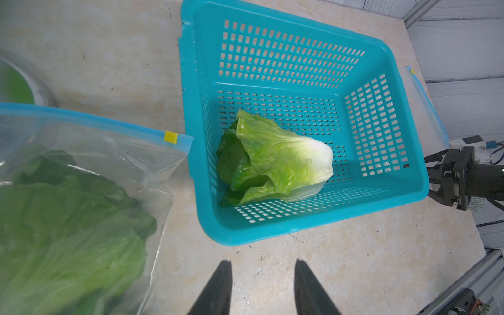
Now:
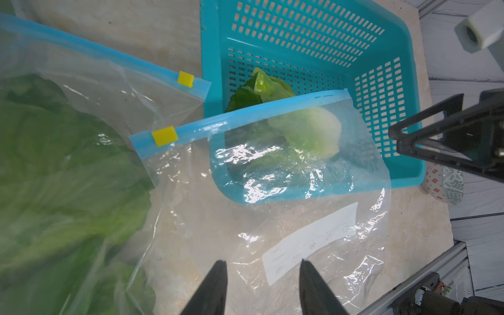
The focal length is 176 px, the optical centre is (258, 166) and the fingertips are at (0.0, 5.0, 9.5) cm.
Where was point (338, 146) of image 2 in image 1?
[331, 169]
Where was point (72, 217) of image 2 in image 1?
[74, 275]
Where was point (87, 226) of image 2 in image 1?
[88, 282]
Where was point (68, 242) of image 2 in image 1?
[71, 299]
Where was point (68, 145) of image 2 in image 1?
[68, 212]
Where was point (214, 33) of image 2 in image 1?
[194, 91]
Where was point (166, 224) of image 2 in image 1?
[167, 266]
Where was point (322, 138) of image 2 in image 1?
[310, 167]
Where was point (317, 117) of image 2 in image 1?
[302, 149]
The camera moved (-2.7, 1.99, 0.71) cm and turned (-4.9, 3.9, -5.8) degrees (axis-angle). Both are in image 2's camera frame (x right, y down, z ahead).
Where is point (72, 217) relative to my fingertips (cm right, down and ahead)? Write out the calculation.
Same point in image 1: (74, 275)
Lens distortion: small, but non-square pixels can throw off triangulation
Depth by eye: about 12.4 cm
Right of the camera: about -13.1 cm
Down from the camera: about 3.3 cm
From the fingertips = (right, down, depth) - fingertips = (-13.1, 3.3, 12.4) - (0.0, 5.0, 9.5) = (-13.1, -1.7, 2.9) cm
Between the fingers? no
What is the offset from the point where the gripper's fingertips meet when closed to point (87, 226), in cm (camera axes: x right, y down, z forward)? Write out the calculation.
Same point in image 1: (88, 282)
Lens distortion: small, but non-square pixels can throw off triangulation
Depth by eye: about 13.1 cm
Right of the camera: about -12.7 cm
Down from the camera: about 4.1 cm
From the fingertips = (right, down, depth) - fingertips = (-12.7, 4.1, 13.1) - (0.0, 5.0, 9.5) = (-12.7, -0.9, 3.6) cm
Between the fingers? no
